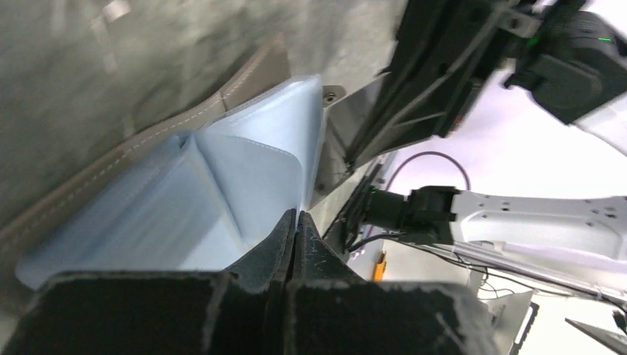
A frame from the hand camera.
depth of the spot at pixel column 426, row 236 The spot at pixel column 426, row 236 sits about 18.2 in away.
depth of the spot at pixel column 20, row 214 The spot at pixel column 20, row 214 sits about 3.9 in away.
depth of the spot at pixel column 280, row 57 The spot at pixel column 280, row 57 sits about 8.3 in away.
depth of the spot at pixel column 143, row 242 The spot at pixel column 143, row 242 sits about 5.1 in away.
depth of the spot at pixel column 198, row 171 The spot at pixel column 198, row 171 sits about 5.6 in away.
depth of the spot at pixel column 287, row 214 The spot at pixel column 287, row 214 sits about 5.2 in away.
